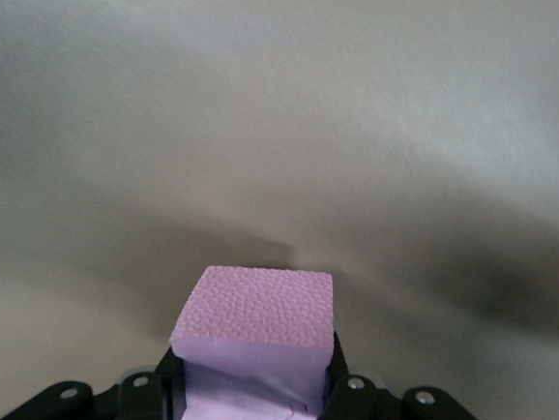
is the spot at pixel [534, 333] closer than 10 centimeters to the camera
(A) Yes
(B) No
B

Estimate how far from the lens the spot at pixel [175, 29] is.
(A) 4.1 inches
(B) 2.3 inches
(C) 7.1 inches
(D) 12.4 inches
C

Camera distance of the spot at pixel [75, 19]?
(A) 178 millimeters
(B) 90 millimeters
A

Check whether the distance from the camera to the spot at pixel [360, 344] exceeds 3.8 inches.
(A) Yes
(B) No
A

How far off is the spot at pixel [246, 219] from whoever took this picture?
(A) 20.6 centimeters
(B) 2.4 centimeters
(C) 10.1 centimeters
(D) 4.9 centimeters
A

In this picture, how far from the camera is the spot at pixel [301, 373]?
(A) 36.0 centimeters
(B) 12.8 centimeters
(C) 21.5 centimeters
B

